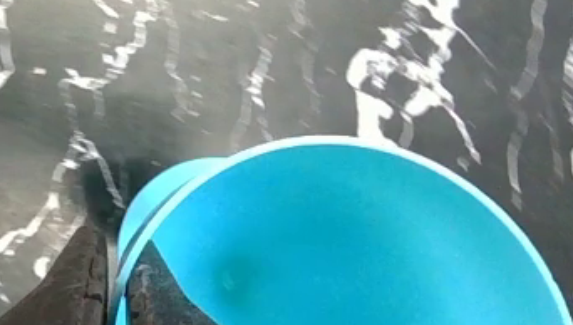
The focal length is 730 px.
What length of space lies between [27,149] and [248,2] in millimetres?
126

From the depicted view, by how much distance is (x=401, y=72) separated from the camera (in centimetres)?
38.9

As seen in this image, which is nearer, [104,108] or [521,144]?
[104,108]

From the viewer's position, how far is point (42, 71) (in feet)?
1.026

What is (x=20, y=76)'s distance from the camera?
309 mm

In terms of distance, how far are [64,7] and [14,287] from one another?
132 millimetres

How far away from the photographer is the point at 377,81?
38.4 centimetres

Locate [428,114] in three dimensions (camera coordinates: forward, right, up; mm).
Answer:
(400, 71, 25)

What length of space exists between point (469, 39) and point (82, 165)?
0.693 feet

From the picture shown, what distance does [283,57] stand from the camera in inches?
14.21

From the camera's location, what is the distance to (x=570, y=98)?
1.428ft

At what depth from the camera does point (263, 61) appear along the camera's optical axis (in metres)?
0.357

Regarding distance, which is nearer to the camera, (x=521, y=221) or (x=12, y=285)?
(x=12, y=285)

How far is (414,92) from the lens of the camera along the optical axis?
395 mm

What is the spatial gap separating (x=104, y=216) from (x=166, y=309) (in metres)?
0.245

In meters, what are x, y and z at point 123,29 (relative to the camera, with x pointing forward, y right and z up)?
(0.325, -0.074, 0.061)

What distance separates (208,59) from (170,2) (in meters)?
0.033

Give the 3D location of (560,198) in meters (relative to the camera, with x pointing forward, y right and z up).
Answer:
(0.445, 0.149, -0.020)

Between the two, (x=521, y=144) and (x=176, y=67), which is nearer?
(x=176, y=67)

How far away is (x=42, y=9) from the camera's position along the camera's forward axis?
308 mm

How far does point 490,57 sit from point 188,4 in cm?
16.7
